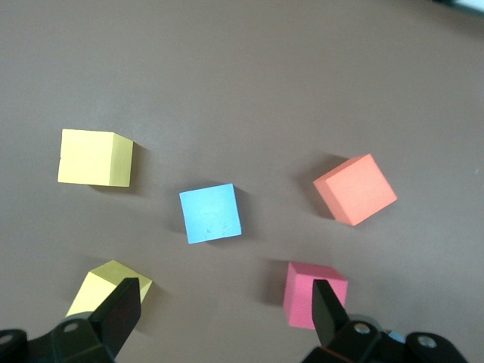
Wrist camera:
The light blue block @ (x=210, y=213): how wide?
Answer: Just about 6.0 cm.
From the camera, how far is the pink block @ (x=301, y=274)?
Answer: About 33.6 cm from the camera.
Depth of the light blue block @ (x=210, y=213) from the viewer?
Answer: It's roughly 33.1 cm from the lens.
